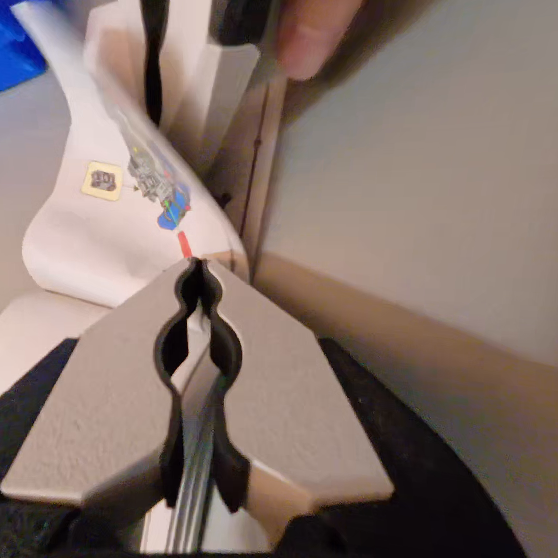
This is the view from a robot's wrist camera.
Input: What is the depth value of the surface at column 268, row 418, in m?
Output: 0.077 m
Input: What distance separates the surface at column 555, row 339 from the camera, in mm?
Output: 120 mm
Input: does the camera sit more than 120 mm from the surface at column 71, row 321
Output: yep
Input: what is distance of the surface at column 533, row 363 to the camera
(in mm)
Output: 120 mm
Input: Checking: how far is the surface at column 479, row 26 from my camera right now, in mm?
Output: 136 mm
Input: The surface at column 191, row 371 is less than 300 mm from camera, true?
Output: yep
